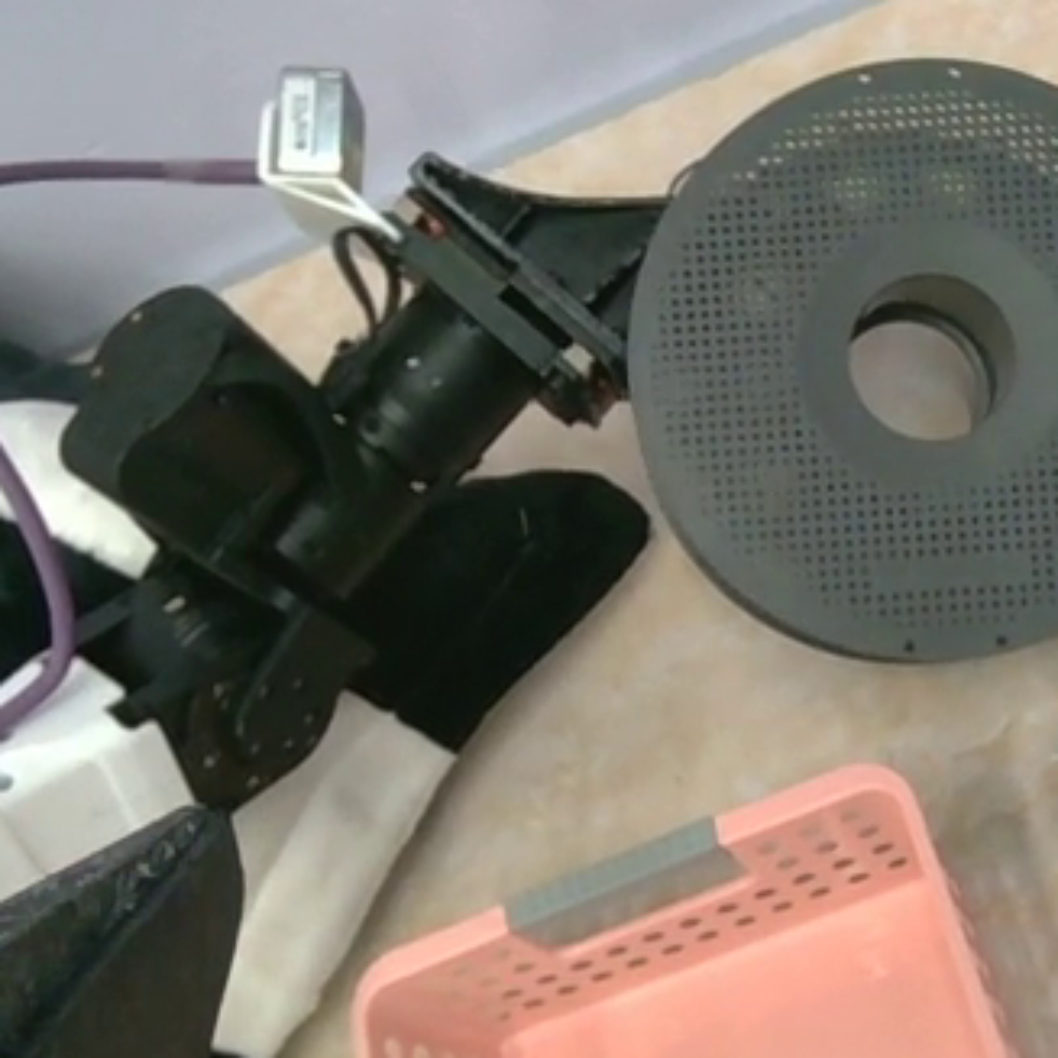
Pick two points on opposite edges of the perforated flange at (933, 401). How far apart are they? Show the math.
Physical size ≈ 20.1 cm
Edge pixels: (933, 63), (933, 658)
Size in the image = 658 - 63 = 595 px
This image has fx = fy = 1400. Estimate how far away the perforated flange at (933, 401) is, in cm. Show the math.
Distance from the camera = focal length · physical size / size in the image = 1400 · 20.1 / 595 = 47.3 cm
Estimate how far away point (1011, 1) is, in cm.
66.2
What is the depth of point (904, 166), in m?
0.465
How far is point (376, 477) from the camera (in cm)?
47.3
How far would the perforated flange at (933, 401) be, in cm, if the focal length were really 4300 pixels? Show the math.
Distance from the camera = focal length · physical size / size in the image = 4300 · 20.1 / 595 = 145.3 cm
